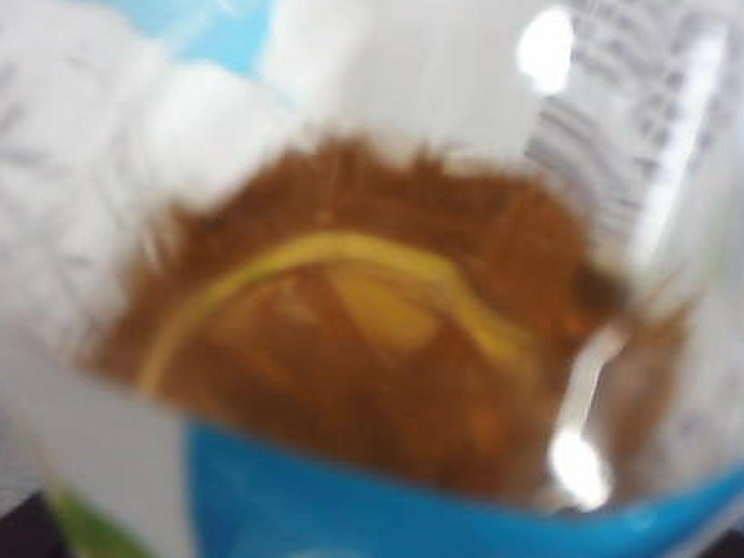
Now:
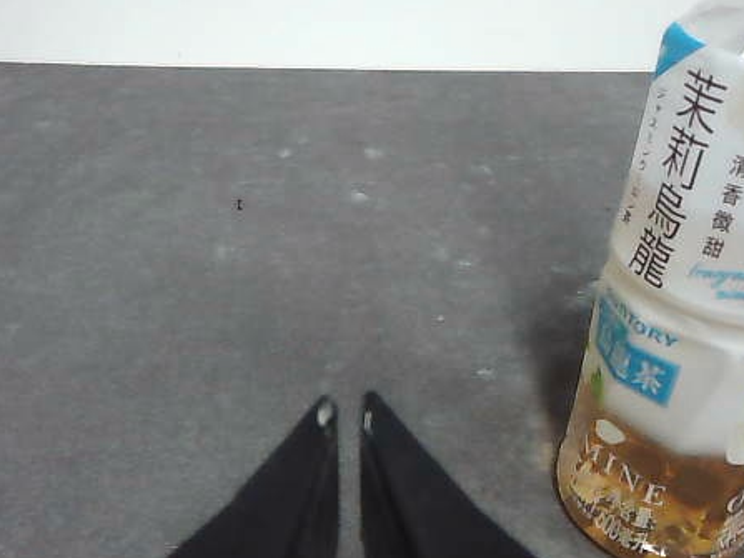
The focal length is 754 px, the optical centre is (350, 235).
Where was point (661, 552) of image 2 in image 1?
out of view
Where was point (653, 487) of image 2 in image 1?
out of view
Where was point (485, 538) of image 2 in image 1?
on the gripper
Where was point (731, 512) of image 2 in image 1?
out of view
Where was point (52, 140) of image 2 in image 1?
out of view
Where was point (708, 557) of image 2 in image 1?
out of view
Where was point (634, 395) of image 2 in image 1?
out of view
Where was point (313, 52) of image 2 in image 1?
out of view
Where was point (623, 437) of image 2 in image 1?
out of view
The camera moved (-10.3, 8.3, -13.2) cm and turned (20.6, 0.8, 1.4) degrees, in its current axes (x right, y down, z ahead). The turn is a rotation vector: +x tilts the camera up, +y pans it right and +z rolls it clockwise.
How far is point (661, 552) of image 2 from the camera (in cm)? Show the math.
Match in image 1: out of view, so can't triangulate
Depth by eye ≈ 24.6 cm
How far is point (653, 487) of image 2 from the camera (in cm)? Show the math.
Match in image 1: out of view, so can't triangulate
Depth by eye ≈ 23.8 cm
